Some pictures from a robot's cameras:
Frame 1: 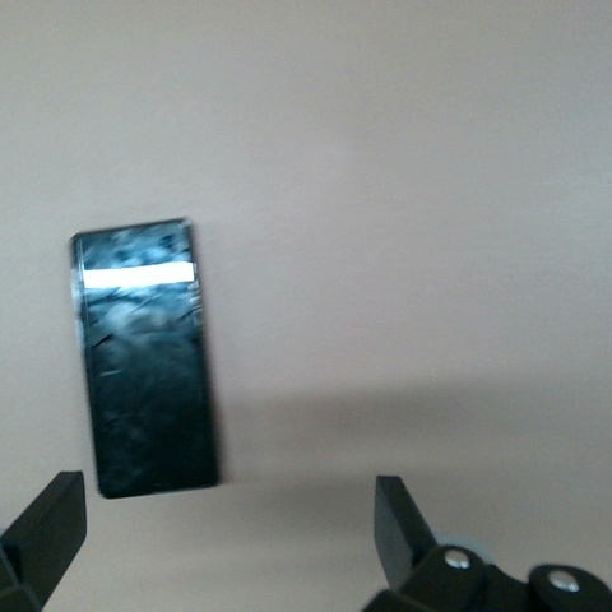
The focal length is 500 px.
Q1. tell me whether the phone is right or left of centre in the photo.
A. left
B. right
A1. A.

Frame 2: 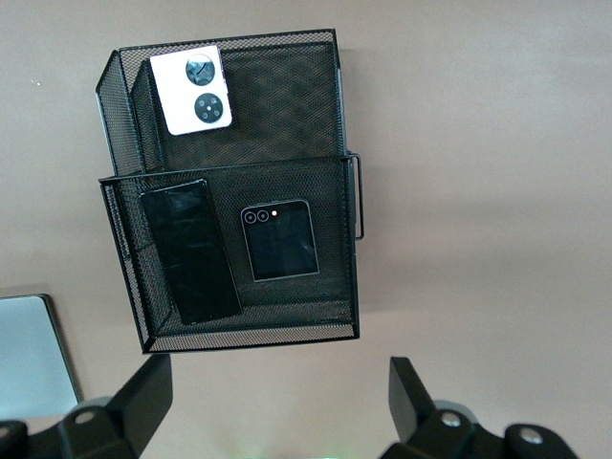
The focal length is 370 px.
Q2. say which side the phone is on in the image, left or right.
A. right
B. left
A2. B.

